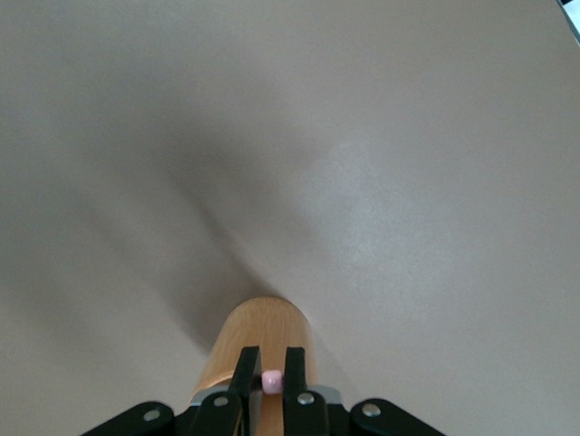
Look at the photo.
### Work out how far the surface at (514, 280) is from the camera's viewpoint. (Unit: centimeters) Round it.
Around 32 cm.

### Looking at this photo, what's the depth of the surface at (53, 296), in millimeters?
The depth is 333 mm.

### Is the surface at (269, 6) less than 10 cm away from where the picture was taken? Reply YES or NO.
NO.

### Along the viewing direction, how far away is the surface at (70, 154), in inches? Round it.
I'd estimate 12 in.

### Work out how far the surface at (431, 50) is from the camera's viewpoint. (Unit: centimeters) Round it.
I'd say 30 cm.

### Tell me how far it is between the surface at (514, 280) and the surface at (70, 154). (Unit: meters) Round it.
0.38 m

